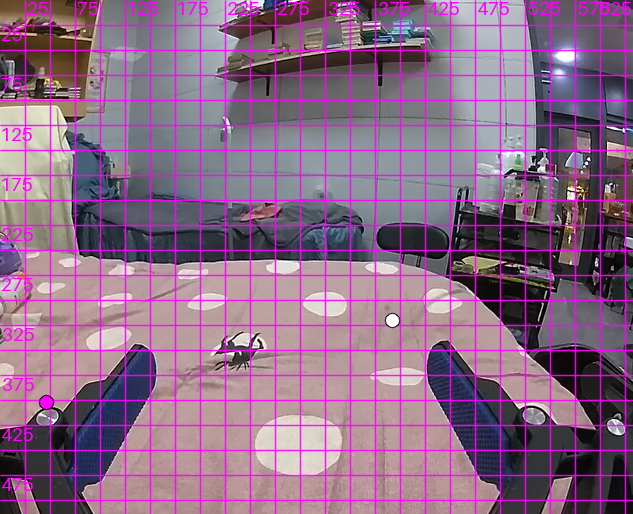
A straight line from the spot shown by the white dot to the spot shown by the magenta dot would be 0.477 m long.
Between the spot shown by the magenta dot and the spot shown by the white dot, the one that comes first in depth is the spot shown by the magenta dot.
